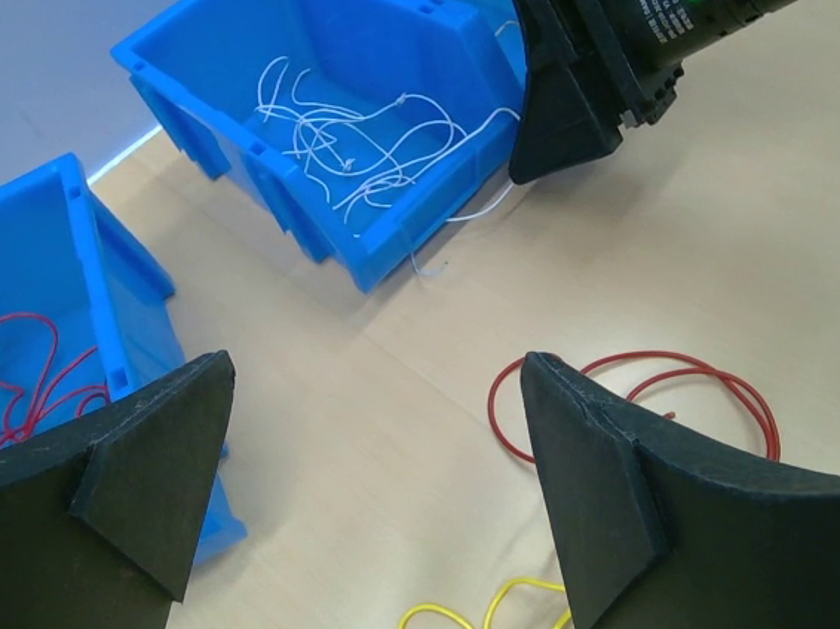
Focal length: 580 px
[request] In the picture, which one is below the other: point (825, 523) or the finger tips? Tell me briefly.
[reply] In the picture, point (825, 523) is below the finger tips.
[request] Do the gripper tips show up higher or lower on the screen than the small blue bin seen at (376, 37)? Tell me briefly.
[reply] In the frame, the gripper tips appear lower than the small blue bin seen at (376, 37).
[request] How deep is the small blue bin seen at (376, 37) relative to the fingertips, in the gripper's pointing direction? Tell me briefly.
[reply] 32.3 cm more.
